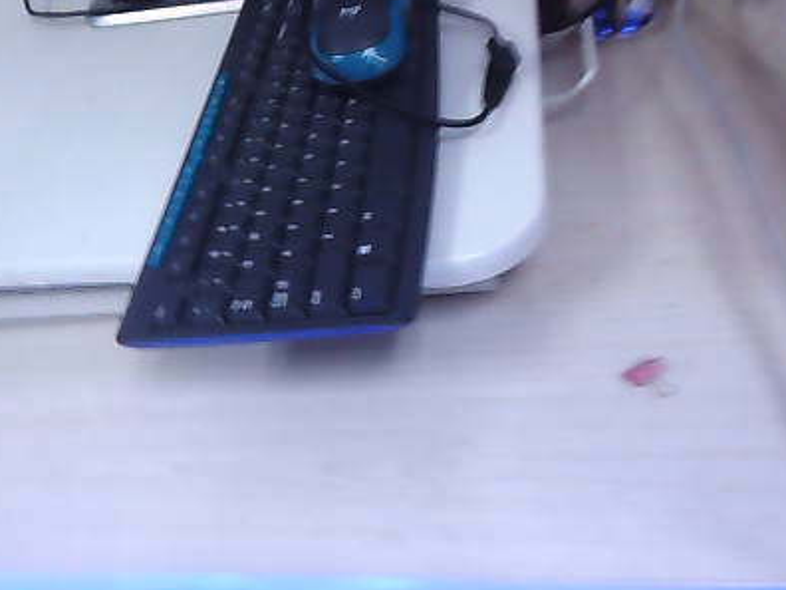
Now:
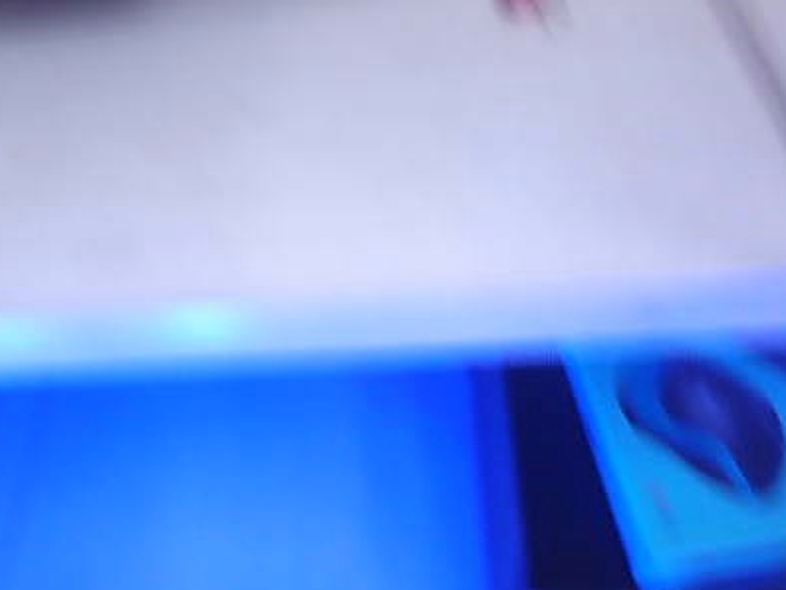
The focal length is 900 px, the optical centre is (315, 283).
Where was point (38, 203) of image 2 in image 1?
[340, 504]
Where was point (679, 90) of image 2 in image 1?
[744, 453]
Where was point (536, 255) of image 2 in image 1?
[650, 562]
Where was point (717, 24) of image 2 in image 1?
[771, 407]
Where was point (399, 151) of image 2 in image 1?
[562, 484]
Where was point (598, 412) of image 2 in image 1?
out of view
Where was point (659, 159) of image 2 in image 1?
[730, 502]
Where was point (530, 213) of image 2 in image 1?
[646, 533]
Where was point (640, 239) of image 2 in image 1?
[715, 556]
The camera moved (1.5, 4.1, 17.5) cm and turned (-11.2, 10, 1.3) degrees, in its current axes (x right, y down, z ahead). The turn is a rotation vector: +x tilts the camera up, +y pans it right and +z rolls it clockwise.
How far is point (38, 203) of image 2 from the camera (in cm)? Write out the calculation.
Same point in image 1: (340, 504)
Lens distortion: small
With the camera's turn undone = (340, 504) rotated by (11.2, -10, -1.3) degrees = (186, 326)
Disparity in x = 186 − 38 = 148 px
Pixels from centre = 186 − 315 = -129 px
Depth = (focal length × move right − pixels from centre × move ahead) / disparity = (900 × 1.5 − (-129) × 17.5) / 148 = (1350 − (-2257.5)) / 148 = 3607.5 / 148 = 24.4 cm
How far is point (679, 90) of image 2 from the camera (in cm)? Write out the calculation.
Same point in image 1: (744, 453)
Lens distortion: small
With the camera's turn undone = (744, 453) rotated by (11.2, -10, -1.3) degrees = (560, 262)
Disparity in y = 262 − 90 = 172 px
Pixels from centre = 262 − 283 = -21 px
Depth = (focal length × move down − pixels from centre × move ahead) / disparity = (900 × 4.1 − (-21) × 17.5) / 172 = (3690 − (-367.5)) / 172 = 4057.5 / 172 = 23.6 cm
